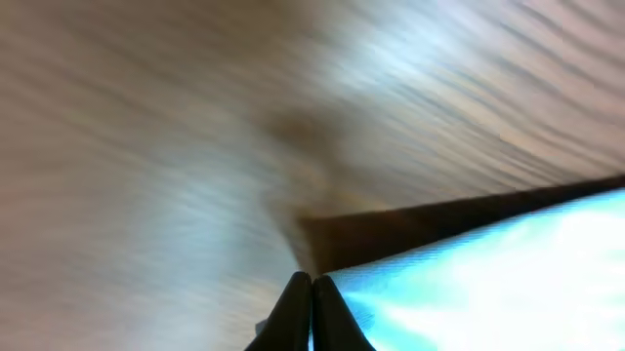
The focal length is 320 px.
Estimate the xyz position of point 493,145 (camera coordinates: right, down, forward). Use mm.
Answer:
(62, -11, 109)

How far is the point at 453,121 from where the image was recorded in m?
0.10

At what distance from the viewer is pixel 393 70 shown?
9.7 centimetres

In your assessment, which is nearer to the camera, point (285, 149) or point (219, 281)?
point (285, 149)

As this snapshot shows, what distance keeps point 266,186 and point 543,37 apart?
9.9cm

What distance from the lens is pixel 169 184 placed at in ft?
0.37

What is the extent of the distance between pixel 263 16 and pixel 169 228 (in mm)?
83

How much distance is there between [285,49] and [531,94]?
0.08m

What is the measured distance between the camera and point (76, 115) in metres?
0.10

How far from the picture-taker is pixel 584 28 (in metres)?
0.09

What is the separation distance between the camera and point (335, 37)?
3.64 inches

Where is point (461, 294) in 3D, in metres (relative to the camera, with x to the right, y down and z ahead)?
(0.062, 0.050, 0.133)

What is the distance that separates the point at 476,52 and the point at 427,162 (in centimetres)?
3.7

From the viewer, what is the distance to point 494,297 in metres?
0.14

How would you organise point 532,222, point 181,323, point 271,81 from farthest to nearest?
point 181,323, point 532,222, point 271,81

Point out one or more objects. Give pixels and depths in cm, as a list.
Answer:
- blue cloth [488,283]: 13.1 cm

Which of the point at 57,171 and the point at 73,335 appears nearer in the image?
the point at 57,171

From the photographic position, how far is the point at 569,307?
142mm
